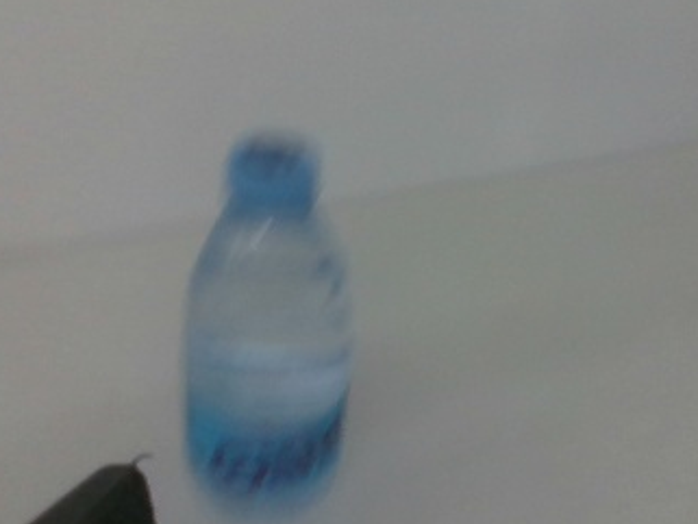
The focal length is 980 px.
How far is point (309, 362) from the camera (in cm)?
37.7
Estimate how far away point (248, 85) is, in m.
0.572
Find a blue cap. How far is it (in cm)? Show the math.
Position in the image: (275, 164)
Edge pixels: (227, 168), (316, 174)
Size in pixels = √((316 - 227)² + (174 - 168)²) = 89 px
Physical size ≈ 3.2 cm
Distance = focal length × physical size / size in pixels = 980 × 3.2 / 89 = 35.2 cm
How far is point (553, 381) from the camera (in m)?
0.521
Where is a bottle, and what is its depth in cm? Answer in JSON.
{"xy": [270, 338], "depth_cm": 36.0}
